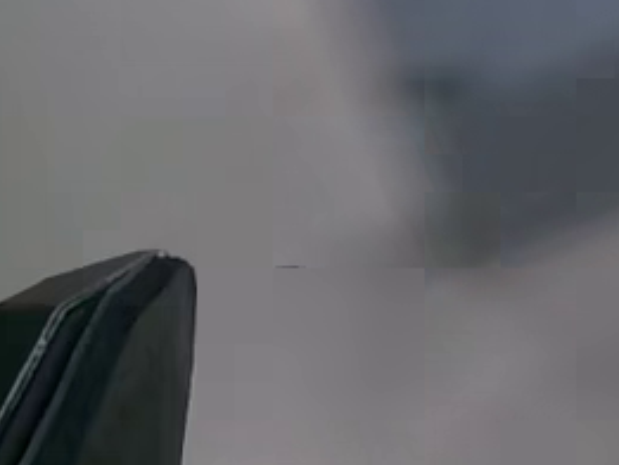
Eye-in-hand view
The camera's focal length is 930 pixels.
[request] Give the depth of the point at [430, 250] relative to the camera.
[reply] 16.9 centimetres
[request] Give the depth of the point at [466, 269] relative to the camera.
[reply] 16.6 centimetres
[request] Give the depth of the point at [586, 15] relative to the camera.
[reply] 12.9 centimetres
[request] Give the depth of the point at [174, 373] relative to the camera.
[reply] 9.2 centimetres
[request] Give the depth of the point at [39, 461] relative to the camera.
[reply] 6.5 centimetres
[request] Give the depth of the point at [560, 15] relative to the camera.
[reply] 13.0 centimetres
